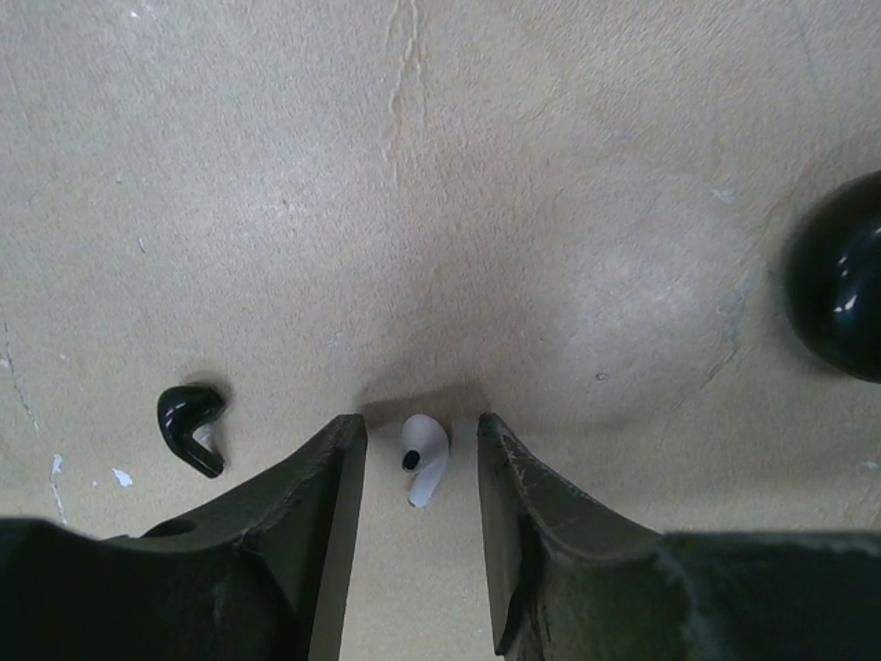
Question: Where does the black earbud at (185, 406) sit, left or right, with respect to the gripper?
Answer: Left.

